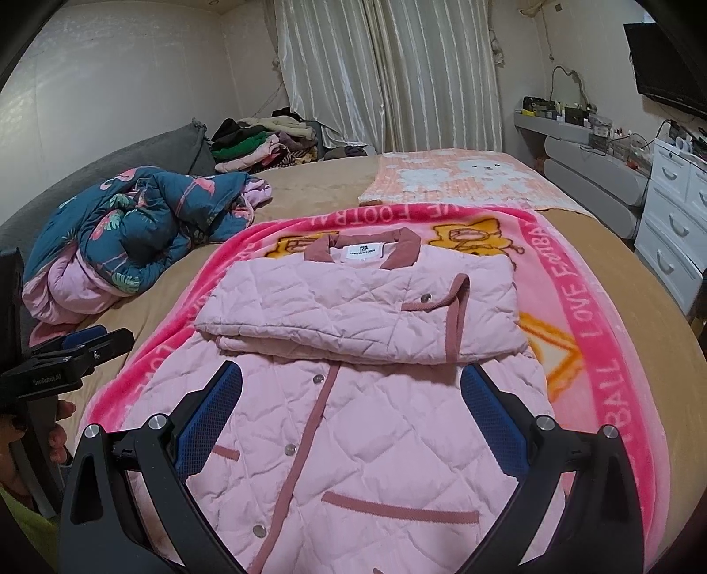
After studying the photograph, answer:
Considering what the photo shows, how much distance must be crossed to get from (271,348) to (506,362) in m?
0.303

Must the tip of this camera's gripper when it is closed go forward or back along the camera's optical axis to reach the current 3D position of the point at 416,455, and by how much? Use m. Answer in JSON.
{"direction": "forward", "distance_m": 0.090}

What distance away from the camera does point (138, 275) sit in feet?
2.291

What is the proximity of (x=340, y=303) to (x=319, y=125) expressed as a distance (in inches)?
101.58

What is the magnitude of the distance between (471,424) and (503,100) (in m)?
2.973

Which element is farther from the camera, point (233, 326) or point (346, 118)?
point (346, 118)

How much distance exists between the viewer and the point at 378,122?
7.331ft

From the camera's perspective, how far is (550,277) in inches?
16.05

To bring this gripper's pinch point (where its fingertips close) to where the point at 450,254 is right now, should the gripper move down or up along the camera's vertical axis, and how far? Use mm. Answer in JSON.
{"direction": "up", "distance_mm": 102}

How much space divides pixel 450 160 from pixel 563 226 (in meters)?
0.832

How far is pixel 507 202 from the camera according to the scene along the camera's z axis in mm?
686

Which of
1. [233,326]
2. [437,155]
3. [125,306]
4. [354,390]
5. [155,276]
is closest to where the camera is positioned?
[354,390]

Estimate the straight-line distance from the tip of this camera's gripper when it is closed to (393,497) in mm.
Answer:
162

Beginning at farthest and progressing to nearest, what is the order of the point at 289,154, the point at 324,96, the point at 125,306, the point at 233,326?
the point at 324,96 > the point at 289,154 > the point at 125,306 > the point at 233,326

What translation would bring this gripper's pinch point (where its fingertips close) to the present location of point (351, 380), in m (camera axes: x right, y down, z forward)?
(-0.001, 0.071, 0.181)

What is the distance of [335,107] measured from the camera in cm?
229.0

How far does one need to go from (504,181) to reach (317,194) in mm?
758

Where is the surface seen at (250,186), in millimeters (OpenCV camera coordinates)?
(-430, -440, 1043)

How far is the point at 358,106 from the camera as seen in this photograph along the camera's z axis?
223.9 centimetres

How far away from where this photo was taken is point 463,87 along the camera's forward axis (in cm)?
190.2

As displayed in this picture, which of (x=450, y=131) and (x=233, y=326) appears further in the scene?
(x=450, y=131)

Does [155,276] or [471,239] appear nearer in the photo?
[471,239]

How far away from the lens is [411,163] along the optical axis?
124.4 centimetres

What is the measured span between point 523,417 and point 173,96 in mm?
2728

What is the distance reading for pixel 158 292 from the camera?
0.685 metres

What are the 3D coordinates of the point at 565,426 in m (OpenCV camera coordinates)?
(0.244, 0.156, 0.206)

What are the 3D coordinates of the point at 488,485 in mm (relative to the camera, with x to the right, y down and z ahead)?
(124, 177, 174)
